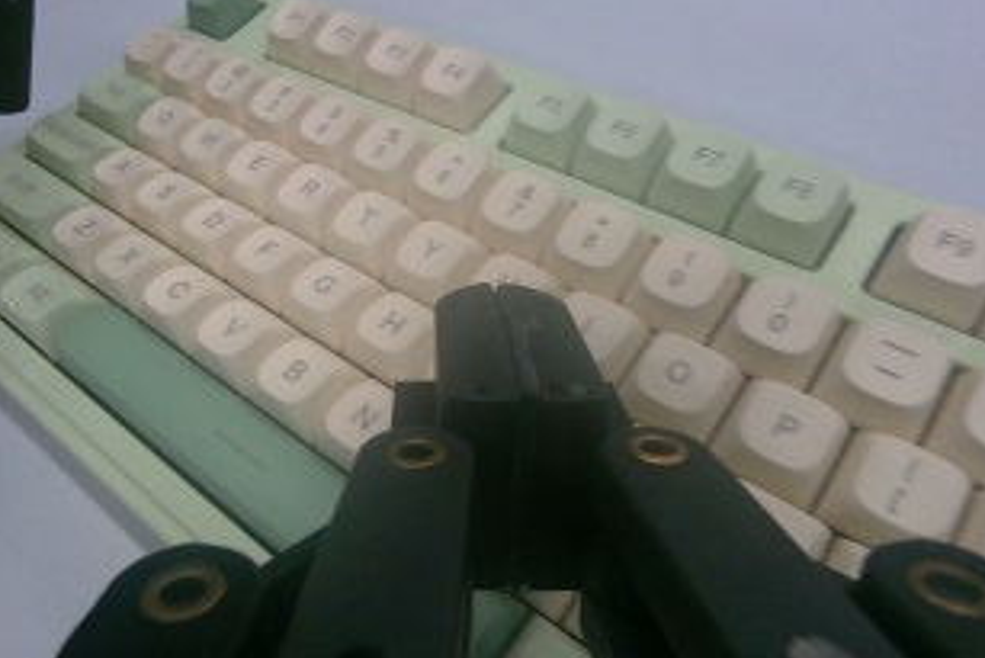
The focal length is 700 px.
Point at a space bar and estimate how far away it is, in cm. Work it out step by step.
Location: (274, 486)
Opposite edges: (164, 458), (219, 387)
Span in pixels = sqrt((219 - 164)^2 + (458 - 387)^2) = 90 px
Actual span ≈ 1.7 cm
Depth = focal length * actual span / span in pixels = 700 * 1.7 / 90 = 13.2 cm
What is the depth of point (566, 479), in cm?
8.1
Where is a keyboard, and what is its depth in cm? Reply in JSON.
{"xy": [184, 264], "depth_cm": 15.9}
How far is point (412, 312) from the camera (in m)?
0.140
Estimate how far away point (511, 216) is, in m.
0.146
